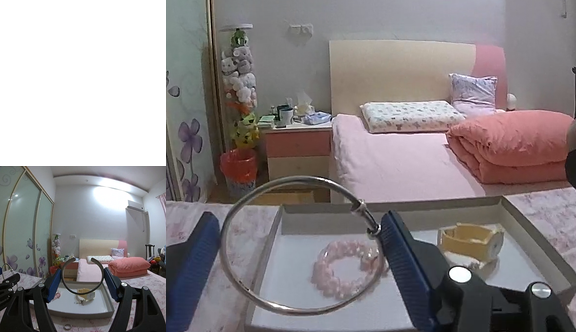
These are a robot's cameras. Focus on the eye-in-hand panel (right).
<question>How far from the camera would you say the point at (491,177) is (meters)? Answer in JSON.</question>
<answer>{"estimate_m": 1.249}</answer>
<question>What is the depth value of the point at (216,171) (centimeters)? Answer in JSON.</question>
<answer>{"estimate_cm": 205.8}</answer>
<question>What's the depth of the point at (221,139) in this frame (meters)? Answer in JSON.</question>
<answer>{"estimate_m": 2.128}</answer>
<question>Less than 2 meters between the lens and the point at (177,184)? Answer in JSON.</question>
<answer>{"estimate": true}</answer>
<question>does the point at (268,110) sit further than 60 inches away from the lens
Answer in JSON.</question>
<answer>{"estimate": true}</answer>
